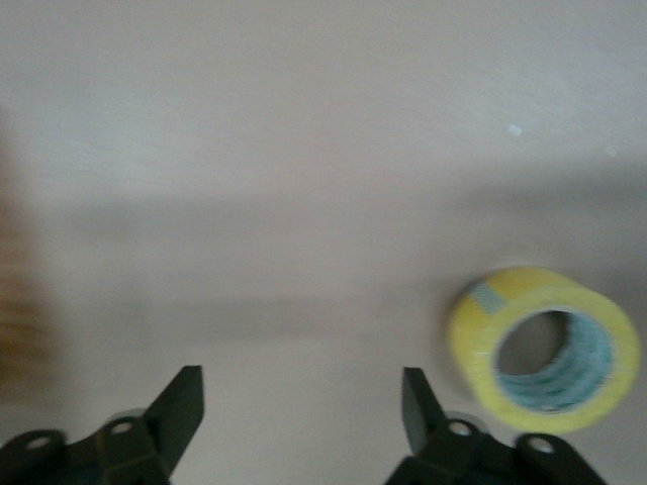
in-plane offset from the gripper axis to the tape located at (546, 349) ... right 18 centimeters and down 3 centimeters
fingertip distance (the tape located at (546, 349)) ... 23 centimeters
